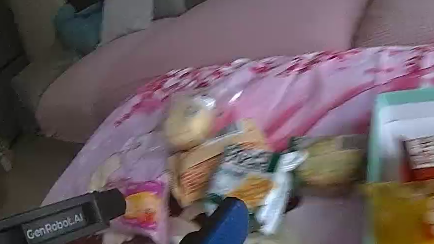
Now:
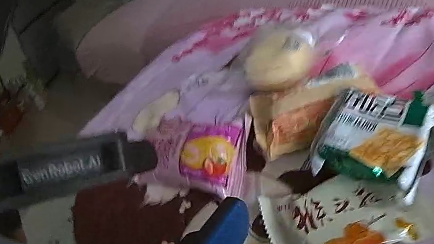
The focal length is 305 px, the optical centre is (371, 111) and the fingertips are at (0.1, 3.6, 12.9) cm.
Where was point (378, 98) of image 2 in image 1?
[253, 150]
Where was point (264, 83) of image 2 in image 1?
[176, 145]
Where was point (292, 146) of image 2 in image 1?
[198, 194]
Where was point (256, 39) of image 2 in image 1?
[170, 107]
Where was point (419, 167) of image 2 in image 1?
[276, 205]
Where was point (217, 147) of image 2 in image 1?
[145, 200]
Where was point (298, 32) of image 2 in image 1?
[197, 100]
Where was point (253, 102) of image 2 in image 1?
[171, 160]
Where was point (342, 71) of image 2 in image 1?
[231, 129]
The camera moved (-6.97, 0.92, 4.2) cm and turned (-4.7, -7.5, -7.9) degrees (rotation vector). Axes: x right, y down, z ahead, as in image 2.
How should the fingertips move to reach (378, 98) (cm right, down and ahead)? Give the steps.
Match in image 1: (253, 150)
Lens distortion: too large to triangulate
Estimated depth ≈ 18.6 cm
Right of the camera = (x − centre x) × depth ÷ focal length = (378 − 371) × 18.6 ÷ 305 = 0.4 cm
Down from the camera = (y − centre y) × depth ÷ focal length = (98 − 111) × 18.6 ÷ 305 = -0.8 cm
From the fingertips = (right, down, depth) − fingertips = (0.4, -0.8, 18.6) − (0.1, 3.6, 12.9) = (0.3, -4.4, 5.7) cm
Would closing now pinch that exact spot? no
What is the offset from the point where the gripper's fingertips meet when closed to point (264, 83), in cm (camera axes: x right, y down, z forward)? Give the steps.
Match in image 1: (176, 145)
Lens distortion: too large to triangulate
Estimated depth ≈ 23.5 cm
Right of the camera ≈ -8.6 cm
Down from the camera ≈ -2.2 cm
From the fingertips = (right, down, depth) − fingertips = (-8.6, -2.2, 23.5) − (0.1, 3.6, 12.9) = (-8.7, -5.8, 10.6) cm
Would closing now pinch that exact spot? no
